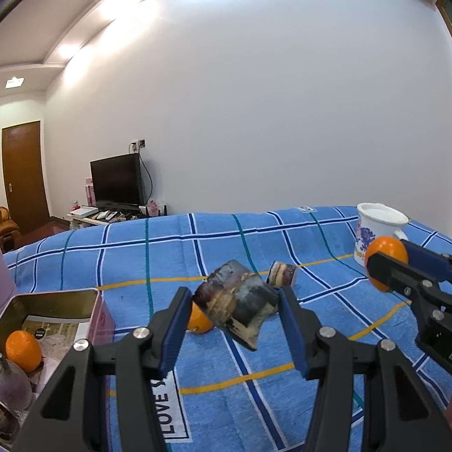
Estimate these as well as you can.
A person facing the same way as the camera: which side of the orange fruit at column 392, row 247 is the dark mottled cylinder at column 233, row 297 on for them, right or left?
left
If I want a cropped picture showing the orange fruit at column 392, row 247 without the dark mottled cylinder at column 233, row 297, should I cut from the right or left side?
left
